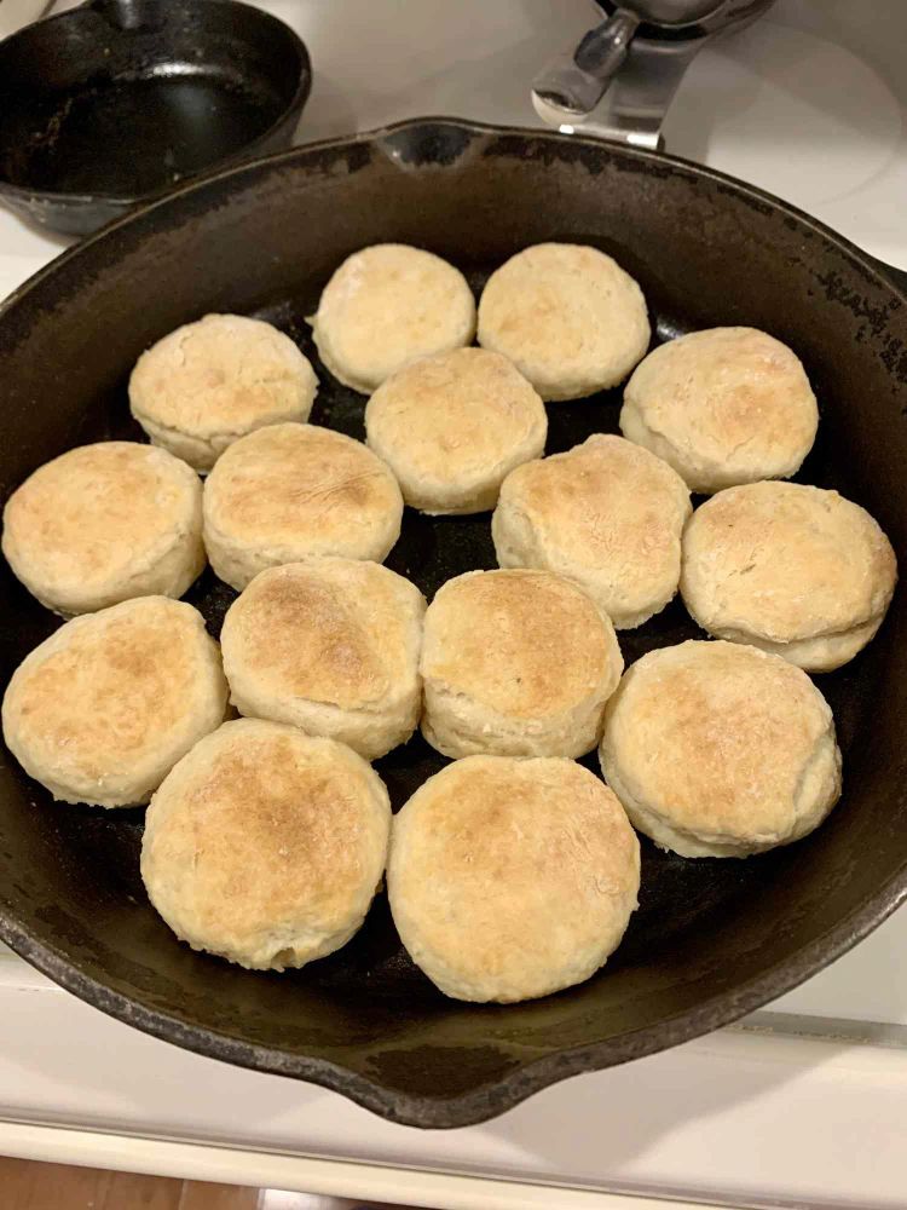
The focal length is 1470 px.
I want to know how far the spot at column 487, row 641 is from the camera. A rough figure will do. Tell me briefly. Close to 39 cm.
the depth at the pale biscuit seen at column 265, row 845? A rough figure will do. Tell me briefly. The depth is 36 cm.
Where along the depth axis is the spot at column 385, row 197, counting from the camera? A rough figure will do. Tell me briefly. Its depth is about 48 cm.
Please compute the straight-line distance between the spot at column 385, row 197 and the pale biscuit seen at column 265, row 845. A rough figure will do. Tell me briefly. Approximately 23 cm.
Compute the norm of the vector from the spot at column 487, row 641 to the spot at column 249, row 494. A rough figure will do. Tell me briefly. Straight line: 8 cm.
